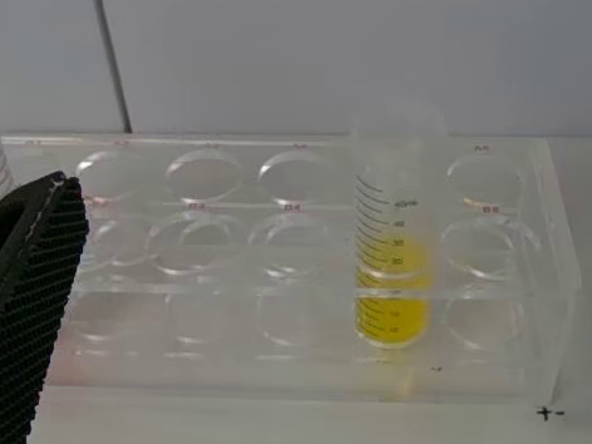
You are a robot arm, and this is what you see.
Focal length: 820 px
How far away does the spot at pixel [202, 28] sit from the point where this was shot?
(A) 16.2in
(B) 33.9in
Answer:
A
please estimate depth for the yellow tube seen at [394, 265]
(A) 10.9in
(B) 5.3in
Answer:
A
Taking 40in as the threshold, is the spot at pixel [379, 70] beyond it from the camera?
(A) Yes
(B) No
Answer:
B
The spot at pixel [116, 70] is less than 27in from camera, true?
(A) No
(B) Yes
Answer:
B
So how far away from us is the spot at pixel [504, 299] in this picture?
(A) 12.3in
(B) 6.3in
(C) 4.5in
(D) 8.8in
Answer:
A
